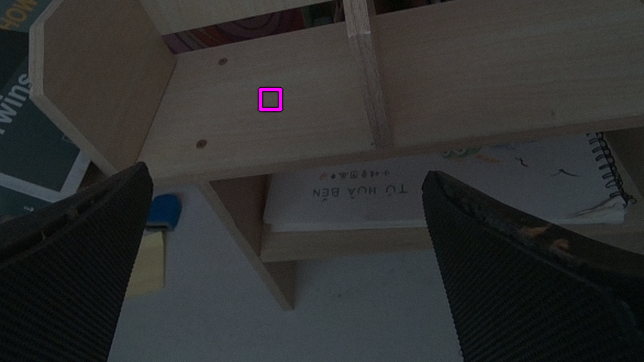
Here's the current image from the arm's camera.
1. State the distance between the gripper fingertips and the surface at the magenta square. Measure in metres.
About 0.183 metres.
